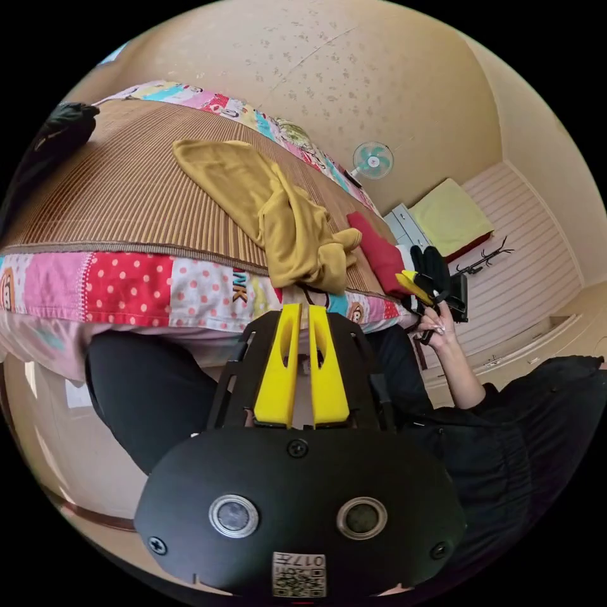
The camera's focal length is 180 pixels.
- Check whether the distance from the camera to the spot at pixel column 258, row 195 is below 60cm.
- yes
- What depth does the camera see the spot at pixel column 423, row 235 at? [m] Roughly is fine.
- Around 2.07m.
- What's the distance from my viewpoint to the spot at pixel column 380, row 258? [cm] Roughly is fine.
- The depth is 68cm.
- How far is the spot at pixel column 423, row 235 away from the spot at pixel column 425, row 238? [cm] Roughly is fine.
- 6cm
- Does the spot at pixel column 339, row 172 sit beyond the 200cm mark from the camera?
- no
